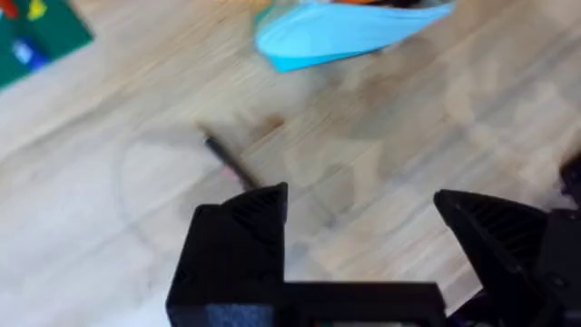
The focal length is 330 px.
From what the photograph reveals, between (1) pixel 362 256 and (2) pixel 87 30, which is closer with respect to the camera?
(2) pixel 87 30

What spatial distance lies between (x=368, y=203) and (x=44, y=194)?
38.4 cm

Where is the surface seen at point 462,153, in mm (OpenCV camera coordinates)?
(248, -20, 471)

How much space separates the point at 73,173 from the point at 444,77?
48.8 cm

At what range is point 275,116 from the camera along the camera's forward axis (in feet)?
1.36

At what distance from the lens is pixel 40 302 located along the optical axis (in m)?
0.36

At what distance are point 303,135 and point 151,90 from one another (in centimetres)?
19.0

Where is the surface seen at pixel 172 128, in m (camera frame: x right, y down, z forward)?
(-0.137, -0.045, 0.391)

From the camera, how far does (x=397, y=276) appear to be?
45.3cm

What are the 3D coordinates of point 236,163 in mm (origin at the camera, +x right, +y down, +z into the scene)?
(-63, -5, 406)

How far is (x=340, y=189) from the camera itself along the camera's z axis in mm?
434

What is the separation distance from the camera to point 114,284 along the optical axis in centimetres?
38.0

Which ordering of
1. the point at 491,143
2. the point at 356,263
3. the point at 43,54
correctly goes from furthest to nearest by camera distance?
the point at 491,143 > the point at 356,263 > the point at 43,54

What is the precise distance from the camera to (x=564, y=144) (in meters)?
0.51

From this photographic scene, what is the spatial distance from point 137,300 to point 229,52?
31.3cm

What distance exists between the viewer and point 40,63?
35.5 centimetres

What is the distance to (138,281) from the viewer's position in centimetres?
38.5

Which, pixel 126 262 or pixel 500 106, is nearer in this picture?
pixel 126 262

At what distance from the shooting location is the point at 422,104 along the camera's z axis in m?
0.46

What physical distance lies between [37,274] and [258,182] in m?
0.26

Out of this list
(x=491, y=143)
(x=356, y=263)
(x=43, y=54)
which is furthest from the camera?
(x=491, y=143)

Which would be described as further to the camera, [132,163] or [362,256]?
[362,256]

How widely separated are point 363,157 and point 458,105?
16.3cm
